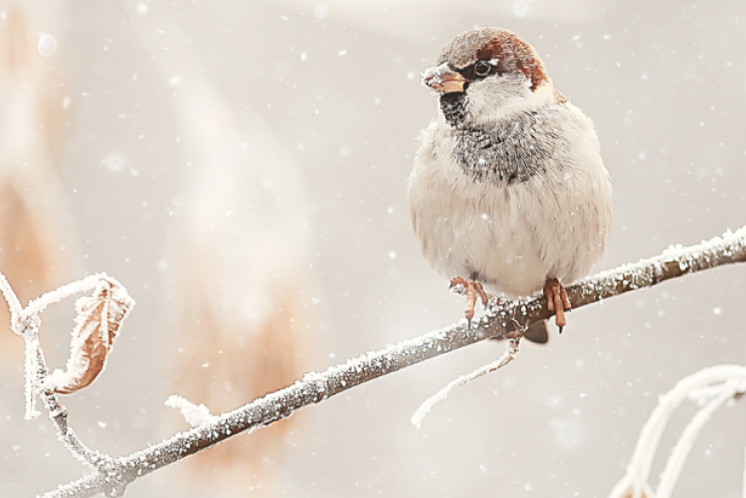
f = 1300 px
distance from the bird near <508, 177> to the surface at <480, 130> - 0.7 in
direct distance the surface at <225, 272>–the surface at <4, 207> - 2.9 in
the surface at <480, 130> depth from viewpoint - 17.0 in
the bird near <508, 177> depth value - 16.7 in
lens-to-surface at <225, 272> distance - 16.8 in
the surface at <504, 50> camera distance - 17.0 in
